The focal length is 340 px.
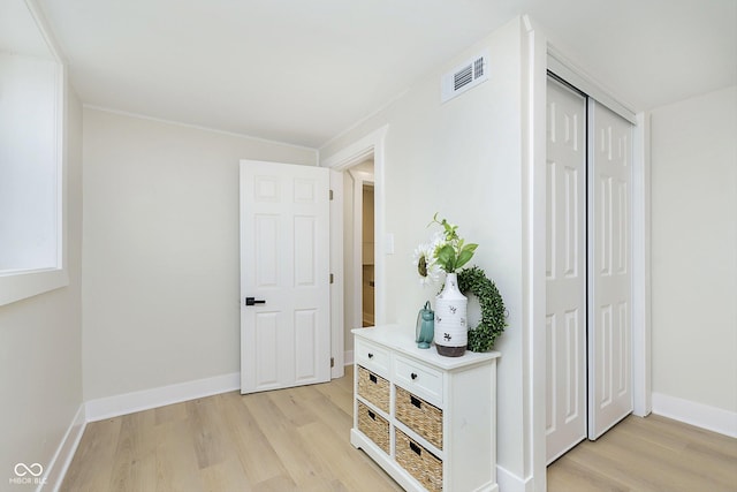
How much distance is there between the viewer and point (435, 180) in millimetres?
2096

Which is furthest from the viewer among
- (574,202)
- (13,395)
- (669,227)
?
(669,227)

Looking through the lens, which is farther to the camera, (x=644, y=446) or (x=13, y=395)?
(x=644, y=446)

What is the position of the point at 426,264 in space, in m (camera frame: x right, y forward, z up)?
(0.30, 1.75, -0.09)

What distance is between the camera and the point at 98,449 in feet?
7.04

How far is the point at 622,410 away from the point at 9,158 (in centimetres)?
409

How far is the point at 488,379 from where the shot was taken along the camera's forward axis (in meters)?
1.65

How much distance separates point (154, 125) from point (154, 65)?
93cm

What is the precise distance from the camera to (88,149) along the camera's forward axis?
2.58 meters

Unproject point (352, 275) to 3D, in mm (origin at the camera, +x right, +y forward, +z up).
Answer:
(-175, 3840, -337)

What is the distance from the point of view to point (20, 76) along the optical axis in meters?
1.77

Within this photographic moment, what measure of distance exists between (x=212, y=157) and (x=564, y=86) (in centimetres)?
278

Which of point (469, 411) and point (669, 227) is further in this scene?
point (669, 227)

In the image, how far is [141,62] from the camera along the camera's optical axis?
6.60 feet

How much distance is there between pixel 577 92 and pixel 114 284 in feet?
11.6

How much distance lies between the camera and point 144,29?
5.63 ft

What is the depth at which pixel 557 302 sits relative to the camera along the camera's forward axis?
1948 mm

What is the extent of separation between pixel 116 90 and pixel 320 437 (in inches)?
108

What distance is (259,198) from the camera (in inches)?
121

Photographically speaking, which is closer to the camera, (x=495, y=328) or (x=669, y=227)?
(x=495, y=328)

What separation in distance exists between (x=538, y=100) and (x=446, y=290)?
3.45ft

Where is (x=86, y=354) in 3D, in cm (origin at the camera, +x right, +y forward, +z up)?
(-211, 255, -81)

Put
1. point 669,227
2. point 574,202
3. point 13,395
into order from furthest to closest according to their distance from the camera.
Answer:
point 669,227, point 574,202, point 13,395
